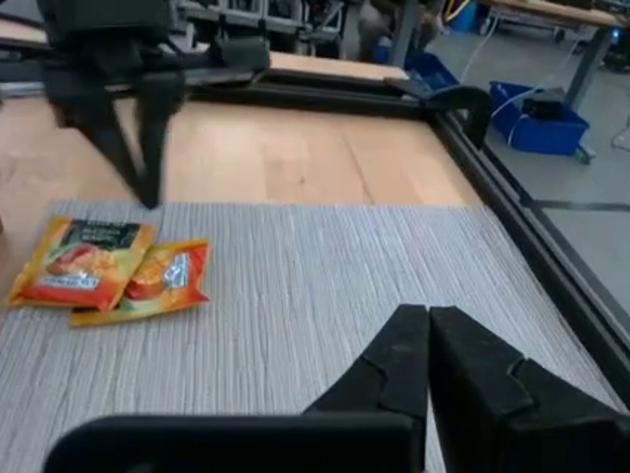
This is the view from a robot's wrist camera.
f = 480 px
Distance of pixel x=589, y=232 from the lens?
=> 197.4 centimetres
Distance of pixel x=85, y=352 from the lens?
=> 27.4 centimetres
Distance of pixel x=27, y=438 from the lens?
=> 23.6 centimetres
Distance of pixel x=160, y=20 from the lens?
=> 26.5 centimetres
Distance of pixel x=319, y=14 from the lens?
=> 202.1 centimetres
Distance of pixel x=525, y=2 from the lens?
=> 204.0 centimetres
